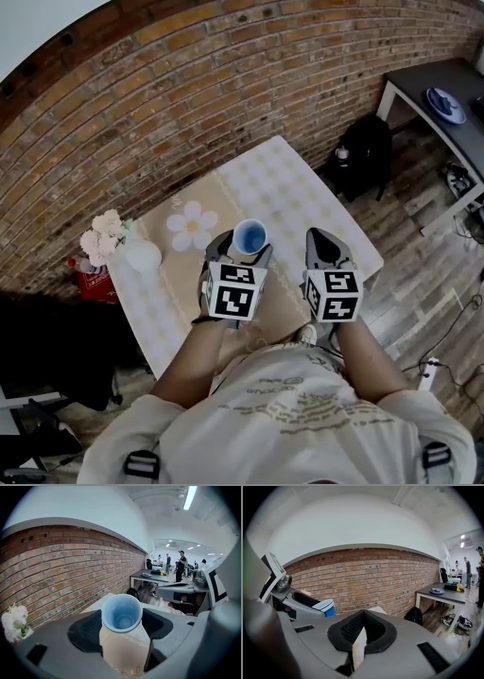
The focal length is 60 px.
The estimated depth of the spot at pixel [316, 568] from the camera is 585 mm.
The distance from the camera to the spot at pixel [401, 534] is 579 mm.
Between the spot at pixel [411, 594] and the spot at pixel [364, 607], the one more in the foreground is the spot at pixel [364, 607].
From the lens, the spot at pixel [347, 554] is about 632 mm away.
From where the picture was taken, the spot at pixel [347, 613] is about 90 mm away.
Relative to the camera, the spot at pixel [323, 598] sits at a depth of 613 mm.
